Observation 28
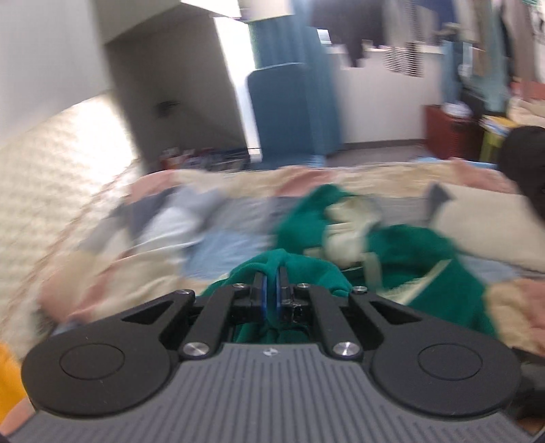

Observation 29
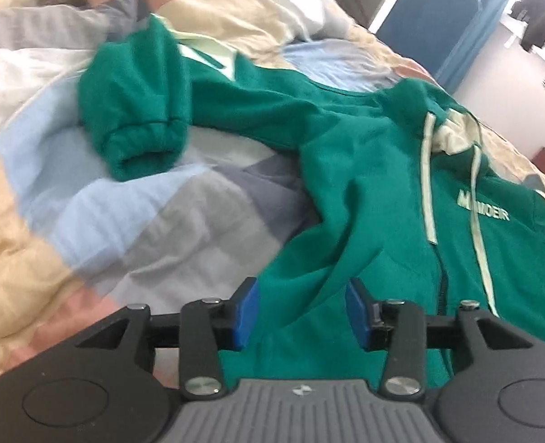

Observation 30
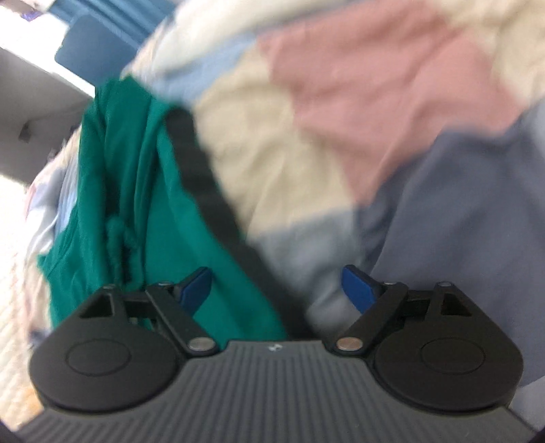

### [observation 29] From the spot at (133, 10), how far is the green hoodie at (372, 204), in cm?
Close to 48 cm.

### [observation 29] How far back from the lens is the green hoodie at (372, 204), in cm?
About 37 cm from the camera.

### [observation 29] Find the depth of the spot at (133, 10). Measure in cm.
About 45 cm from the camera.

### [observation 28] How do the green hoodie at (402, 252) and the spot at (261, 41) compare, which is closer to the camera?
Pretty sure it's the green hoodie at (402, 252).

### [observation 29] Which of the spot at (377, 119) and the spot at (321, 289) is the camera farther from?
That would be the spot at (377, 119).

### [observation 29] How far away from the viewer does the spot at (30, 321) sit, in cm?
21 cm or so.

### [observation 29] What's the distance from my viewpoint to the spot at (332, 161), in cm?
Roughly 38 cm.

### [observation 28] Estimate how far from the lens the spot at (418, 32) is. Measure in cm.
Estimated at 115 cm.

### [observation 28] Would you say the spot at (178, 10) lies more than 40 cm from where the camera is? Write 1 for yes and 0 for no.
1

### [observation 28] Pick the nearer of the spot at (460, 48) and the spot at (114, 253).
The spot at (114, 253) is the nearer one.

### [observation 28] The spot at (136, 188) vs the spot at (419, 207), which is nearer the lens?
That would be the spot at (419, 207).

